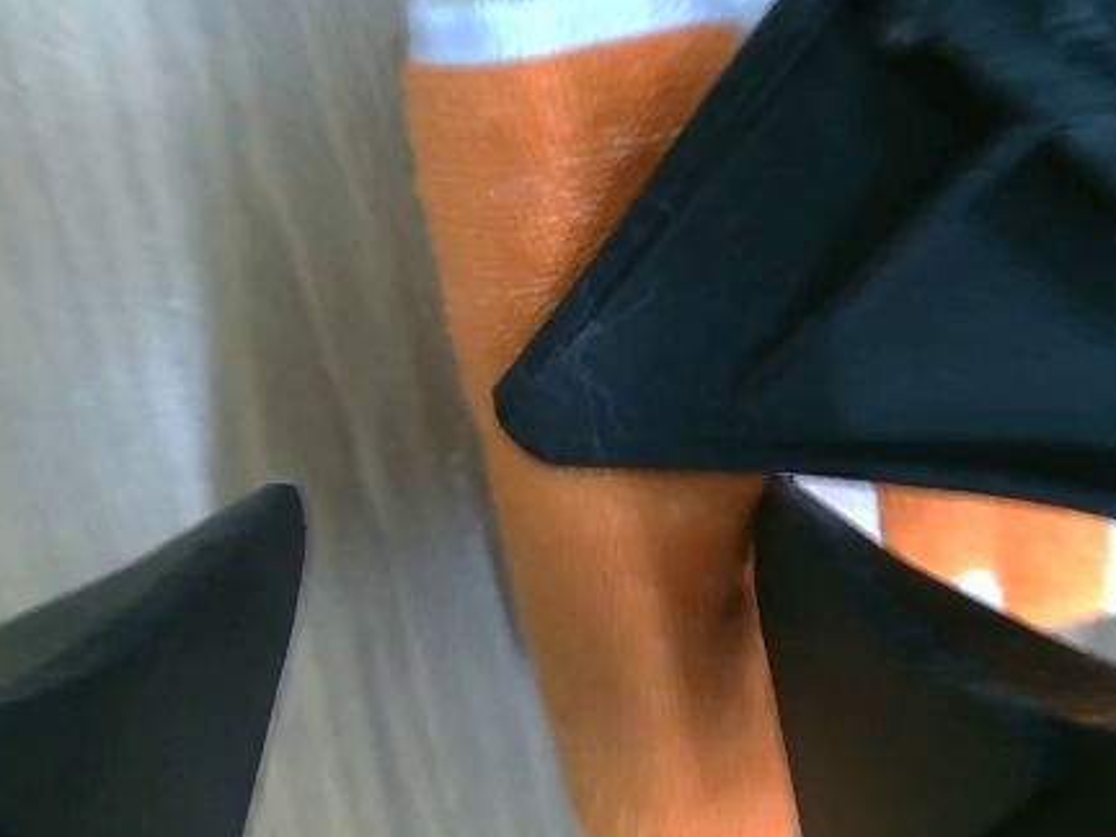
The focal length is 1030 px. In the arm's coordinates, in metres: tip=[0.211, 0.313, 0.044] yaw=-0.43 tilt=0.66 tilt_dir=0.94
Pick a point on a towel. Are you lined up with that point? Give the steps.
Towel: pixel (559, 73)
Going straight down, the gripper lands at: (511, 460)
Gap right in the image ~ 0.004 m
Gap up in the image ~ 0.059 m
Image right, in the arm's axes = (cos(yaw), sin(yaw)) = (cos(-0.43), sin(-0.43)) = (0.909, -0.417)
Image up, in the arm's axes = (-sin(yaw), cos(yaw)) = (0.417, 0.909)
Move = gap right * image right + gap up * image up = 0.004 * (0.909, -0.417) + 0.059 * (0.417, 0.909) = (0.028, 0.052) m
Target = tip + move = (0.211, 0.313) + (0.028, 0.052) = (0.239, 0.365) m
Distance to move = sqrt(0.028**2 + 0.052**2) = 0.059 m
Lined up (within 0.02 m)? 0.059 >= 0.02, so no
